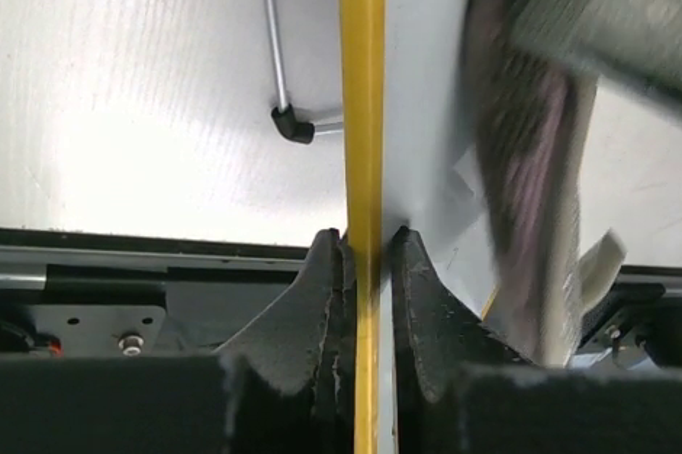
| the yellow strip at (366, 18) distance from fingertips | 3in |
